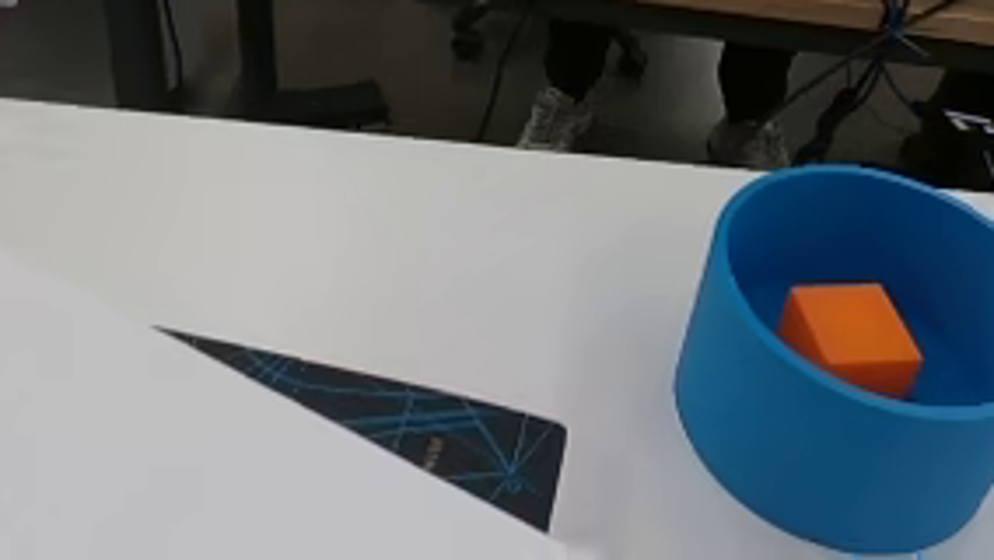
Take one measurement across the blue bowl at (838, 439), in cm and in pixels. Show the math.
Physical size ≈ 19.0 cm
Opposite edges: (777, 522), (940, 196)
Size in pixels = √((940 - 777)² + (522 - 196)²) = 364 px
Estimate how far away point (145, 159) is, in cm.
66.3
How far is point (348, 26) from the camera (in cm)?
243.0
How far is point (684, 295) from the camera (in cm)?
62.6
